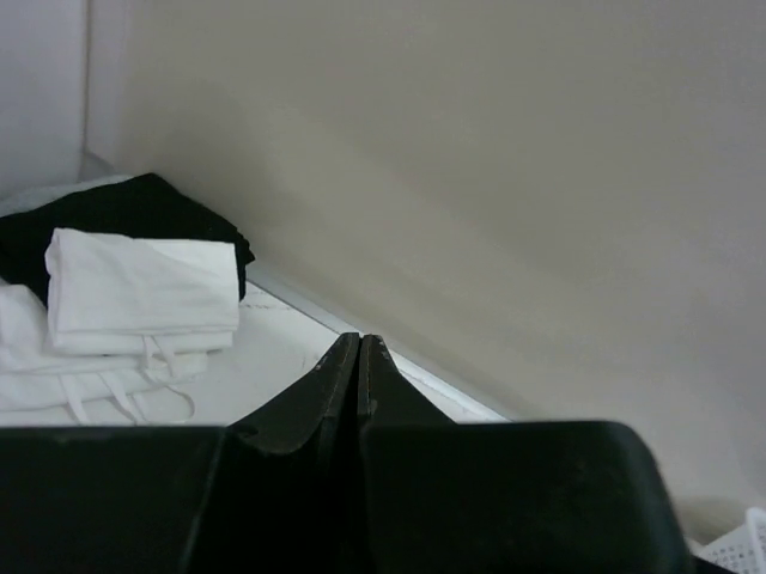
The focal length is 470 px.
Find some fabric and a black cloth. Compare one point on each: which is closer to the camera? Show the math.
Fabric: at (126, 295), depth ≈ 41.8 cm
Black cloth: at (145, 208), depth ≈ 50.2 cm
Comparison: 41.8 < 50.2
Closer to the camera: fabric
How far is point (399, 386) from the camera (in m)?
0.098
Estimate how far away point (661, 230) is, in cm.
40.3
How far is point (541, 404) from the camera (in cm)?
63.0
